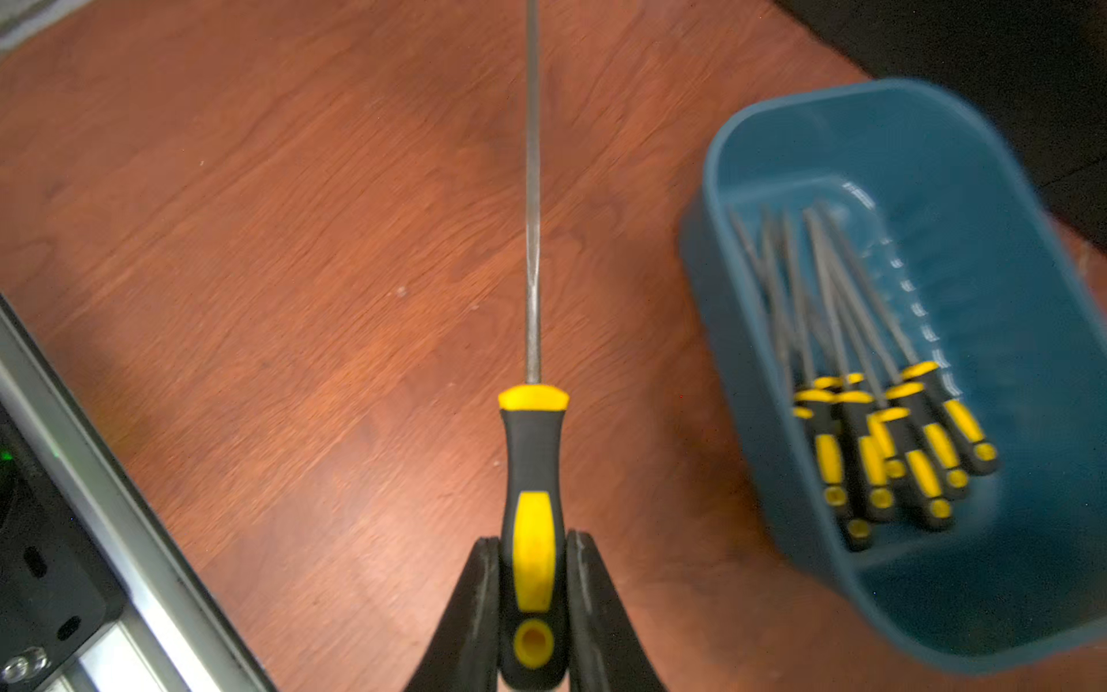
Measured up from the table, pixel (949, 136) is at 1.8 in.
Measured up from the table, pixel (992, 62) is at 2.2 in.
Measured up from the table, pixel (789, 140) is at 1.1 in.
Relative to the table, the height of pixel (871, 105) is 2.0 in.
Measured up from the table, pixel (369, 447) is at 0.0 in.
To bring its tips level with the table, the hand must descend 4.7 in.
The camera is 8.7 in above the table.
